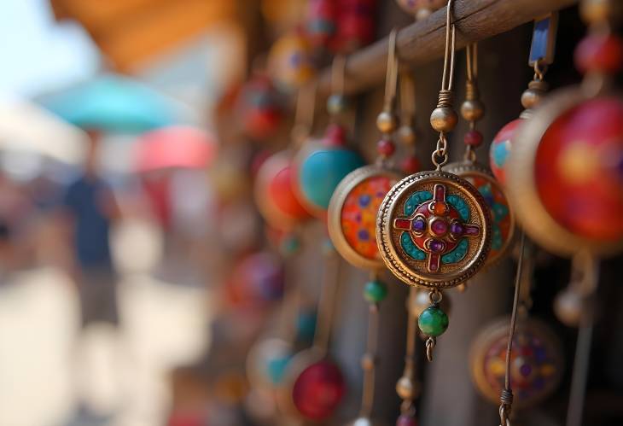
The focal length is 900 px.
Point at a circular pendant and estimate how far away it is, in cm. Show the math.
Pixel: (570, 173)
Edges: (570, 90), (570, 253)
Apparent size = 253 − 90 = 163 px
Actual size ≈ 4.0 cm
Distance = focal length × actual size ÷ apparent size = 900 × 4.0 ÷ 163 = 22.1 cm
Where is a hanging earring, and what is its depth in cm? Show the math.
Pixel: (481, 171)
Edges: (466, 48), (500, 258)
Apparent size = √((500 − 466)² + (258 − 48)²) = 213 px
Actual size ≈ 6.5 cm
Distance = focal length × actual size ÷ apparent size = 900 × 6.5 ÷ 213 = 27.5 cm
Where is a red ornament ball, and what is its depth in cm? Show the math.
Pixel: (278, 193)
Edges: (271, 155), (286, 230)
Apparent size = √((286 − 271)² + (230 − 155)²) = 76 px
Actual size ≈ 3.3 cm
Distance = focal length × actual size ÷ apparent size = 900 × 3.3 ÷ 76 = 39.1 cm
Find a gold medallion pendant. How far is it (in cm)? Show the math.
Pixel: (433, 230)
Edges: (424, 172), (443, 288)
Apparent size = √((443 − 424)² + (288 − 172)²) = 118 px
Actual size ≈ 3.4 cm
Distance = focal length × actual size ÷ apparent size = 900 × 3.4 ÷ 118 = 25.9 cm
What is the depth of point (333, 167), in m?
0.326
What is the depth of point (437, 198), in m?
0.254
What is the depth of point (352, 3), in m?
0.371
